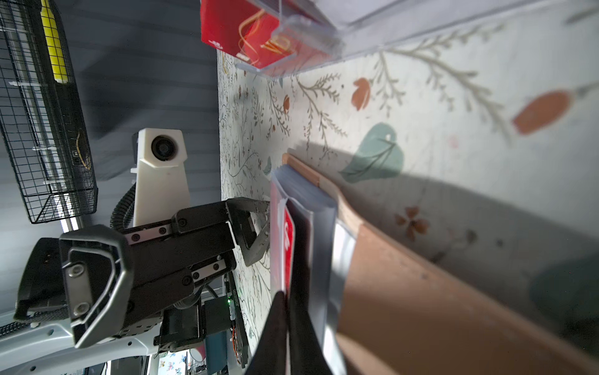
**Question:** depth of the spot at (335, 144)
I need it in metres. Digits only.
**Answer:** 0.102

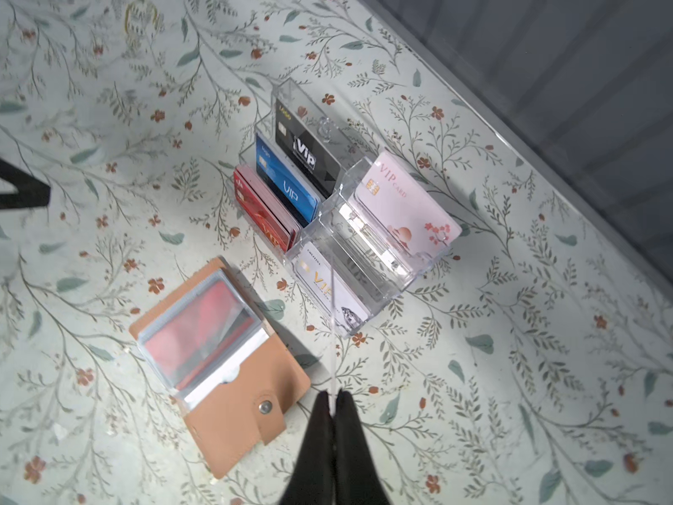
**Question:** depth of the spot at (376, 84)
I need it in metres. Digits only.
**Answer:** 0.381

